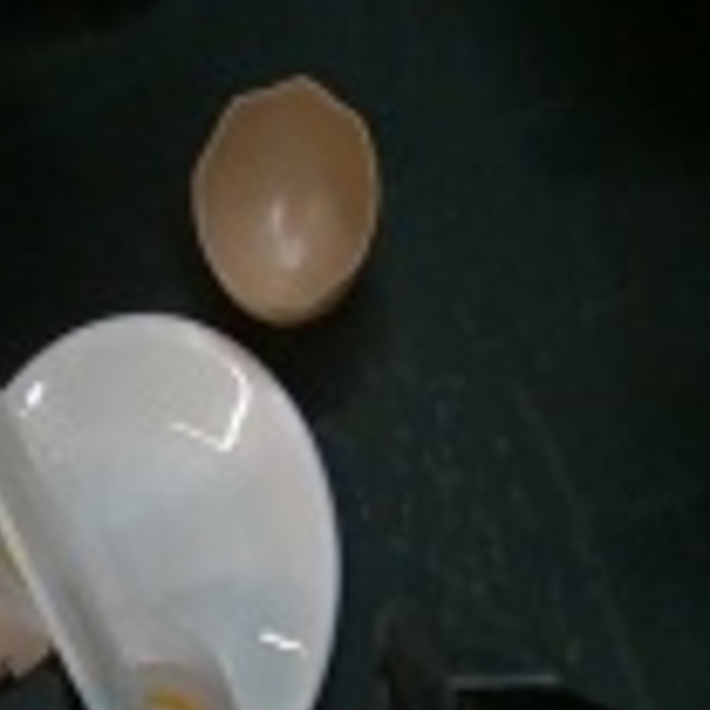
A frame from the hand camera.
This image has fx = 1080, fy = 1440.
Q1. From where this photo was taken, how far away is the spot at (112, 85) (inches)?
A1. 12

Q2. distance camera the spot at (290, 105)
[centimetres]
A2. 27

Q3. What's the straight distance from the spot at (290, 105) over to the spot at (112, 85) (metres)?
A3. 0.06

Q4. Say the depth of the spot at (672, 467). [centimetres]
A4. 27

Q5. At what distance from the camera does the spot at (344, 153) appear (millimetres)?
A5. 270

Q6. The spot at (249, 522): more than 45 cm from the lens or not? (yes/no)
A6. no

